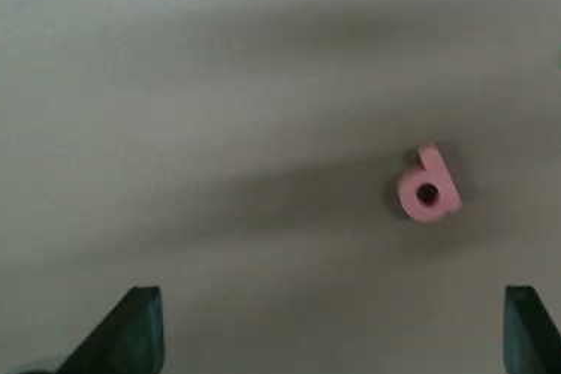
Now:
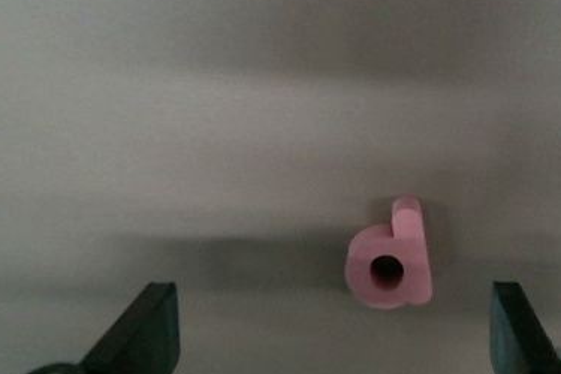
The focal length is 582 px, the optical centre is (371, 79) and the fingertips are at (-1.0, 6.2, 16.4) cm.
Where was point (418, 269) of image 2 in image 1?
[447, 187]
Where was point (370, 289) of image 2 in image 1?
[419, 208]
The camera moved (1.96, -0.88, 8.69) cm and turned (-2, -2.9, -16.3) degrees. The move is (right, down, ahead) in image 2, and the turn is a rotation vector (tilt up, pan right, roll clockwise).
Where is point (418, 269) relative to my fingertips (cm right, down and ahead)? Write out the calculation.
In image 1: (447, 187)
Lens distortion: small
With the camera's turn undone = (447, 187) rotated by (2, 2.9, 16.3) degrees = (446, 188)
Shift in y = 188 - 269 = -81 px
Pixels from centre = 188 - 79 = 109 px
Depth = (focal length * move down - pixels from centre * move ahead) / shift = (582 * (-0.88) - 109 * 8.69) / (-81) = (-512.16 - 947.21) / (-81) = -1459.37 / (-81) = 18.0 cm
Right of the camera = (x - centre x) * depth / focal length = (418 - 371) * 18.0 / 582 = 1.5 cm
Down from the camera = (y - centre y) * depth / focal length = (269 - 79) * 18.0 / 582 = 5.9 cm
From the fingertips = (right, down, depth) - fingertips = (1.5, 5.9, 18.0) - (-1.0, 6.2, 16.4) = (2.5, -0.3, 1.6) cm
Is that point where the fingertips would close? no
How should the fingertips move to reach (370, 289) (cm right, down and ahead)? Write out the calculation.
In image 1: (419, 208)
Lens distortion: small
With the camera's turn undone = (419, 208) rotated by (2, 2.9, 16.3) degrees = (413, 200)
Shift in y = 200 - 289 = -89 px
Pixels from centre = 200 - 79 = 121 px
Depth = (focal length * move down - pixels from centre * move ahead) / shift = (582 * (-0.88) - 121 * 8.69) / (-89) = (-512.16 - 1051.49) / (-89) = -1563.65 / (-89) = 17.6 cm
Right of the camera = (x - centre x) * depth / focal length = (370 - 371) * 17.6 / 582 = 0.0 cm
Down from the camera = (y - centre y) * depth / focal length = (289 - 79) * 17.6 / 582 = 6.4 cm
From the fingertips = (right, down, depth) - fingertips = (0.0, 6.4, 17.6) - (-1.0, 6.2, 16.4) = (1.0, 0.2, 1.2) cm
Is that point where the fingertips would close? maybe
